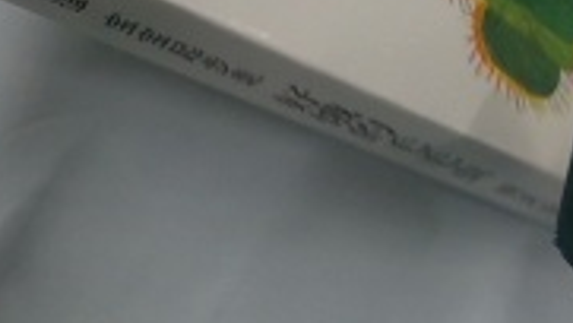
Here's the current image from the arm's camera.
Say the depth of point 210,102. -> 131 mm.
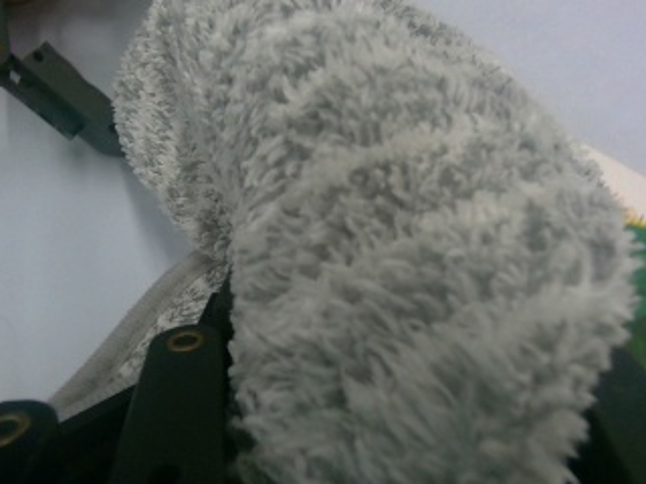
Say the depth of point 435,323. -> 58 mm.
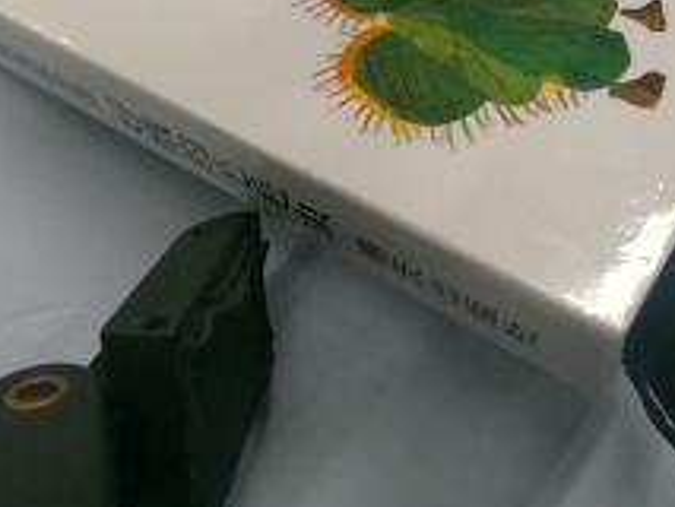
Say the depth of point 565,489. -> 102 mm.
